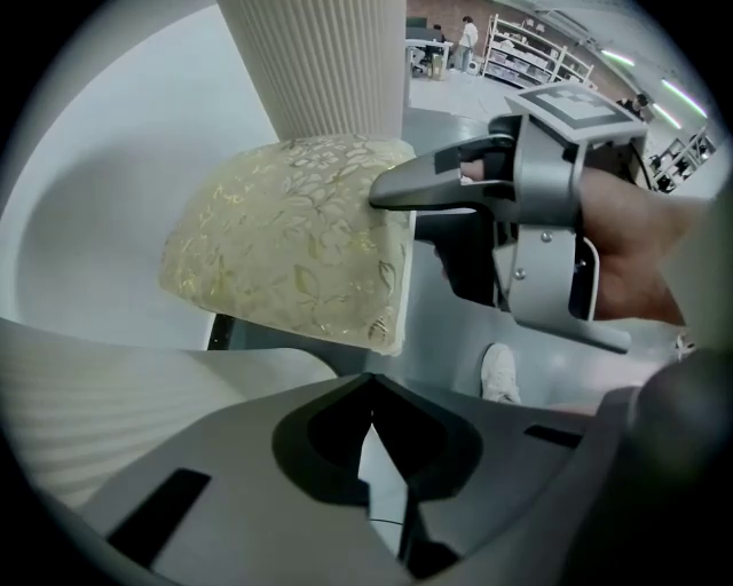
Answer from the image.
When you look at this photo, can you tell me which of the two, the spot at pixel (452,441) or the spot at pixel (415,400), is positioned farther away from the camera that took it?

The spot at pixel (415,400)

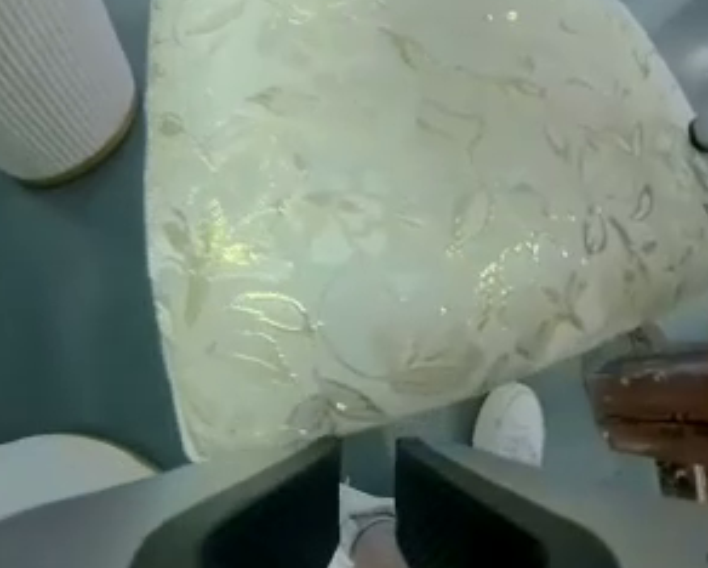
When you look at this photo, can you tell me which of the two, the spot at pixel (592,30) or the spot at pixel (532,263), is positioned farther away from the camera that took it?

The spot at pixel (592,30)

